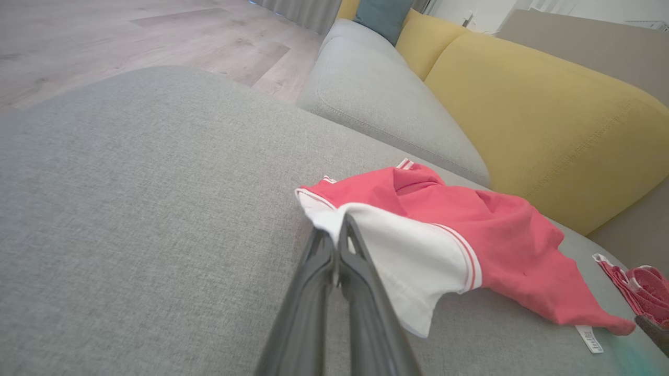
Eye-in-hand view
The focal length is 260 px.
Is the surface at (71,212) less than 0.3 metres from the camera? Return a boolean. True
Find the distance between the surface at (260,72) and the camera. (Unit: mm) 1450 millimetres or so.
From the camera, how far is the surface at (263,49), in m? Estimated at 1.783 metres.
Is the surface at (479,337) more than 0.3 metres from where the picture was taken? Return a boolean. False
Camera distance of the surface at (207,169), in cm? Maybe 22.4 centimetres.
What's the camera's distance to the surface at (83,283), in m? Somewhere near 0.134 metres.
